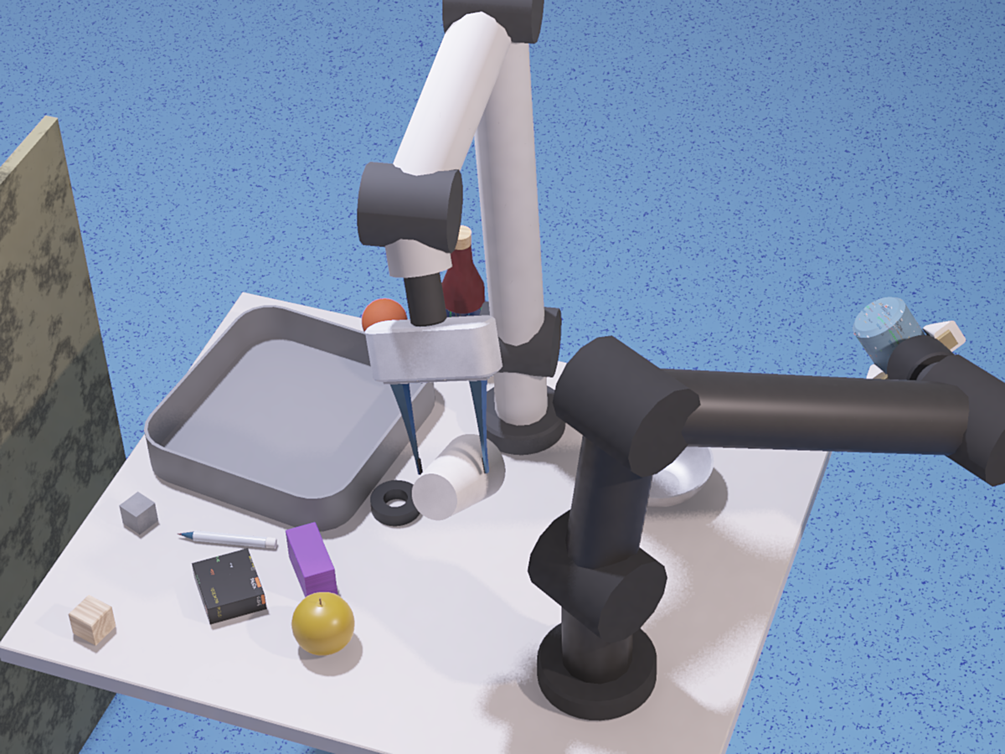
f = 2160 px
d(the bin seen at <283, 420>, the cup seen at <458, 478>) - 2 feet
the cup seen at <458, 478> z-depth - 8 feet
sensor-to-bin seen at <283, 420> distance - 10 feet
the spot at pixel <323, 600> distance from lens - 9 feet
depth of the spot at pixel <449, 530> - 9 feet
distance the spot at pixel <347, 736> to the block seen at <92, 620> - 1 foot
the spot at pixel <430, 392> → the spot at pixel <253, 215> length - 6 feet
